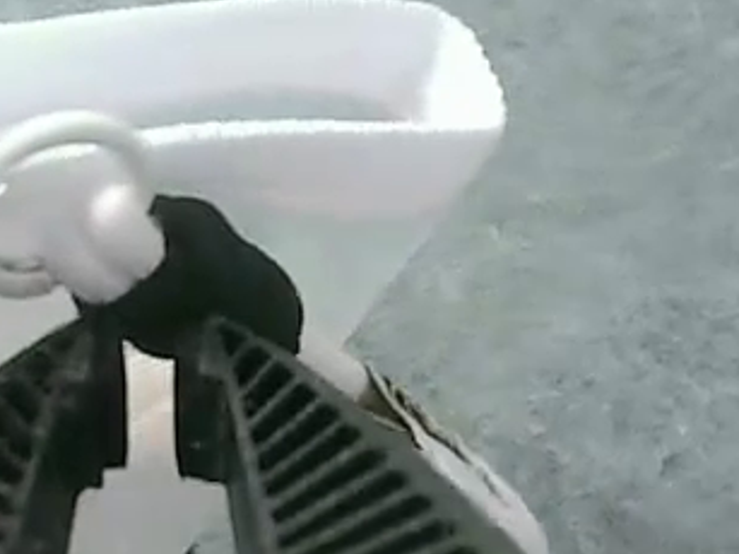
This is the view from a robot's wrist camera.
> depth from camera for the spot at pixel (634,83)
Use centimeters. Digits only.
38.3
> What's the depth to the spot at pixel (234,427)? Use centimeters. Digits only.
11.5
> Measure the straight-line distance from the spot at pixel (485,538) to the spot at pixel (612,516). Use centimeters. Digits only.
21.8
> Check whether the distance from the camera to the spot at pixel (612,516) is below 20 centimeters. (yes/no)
no
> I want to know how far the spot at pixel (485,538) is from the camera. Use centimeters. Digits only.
9.8
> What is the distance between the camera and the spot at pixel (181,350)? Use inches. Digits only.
5.1
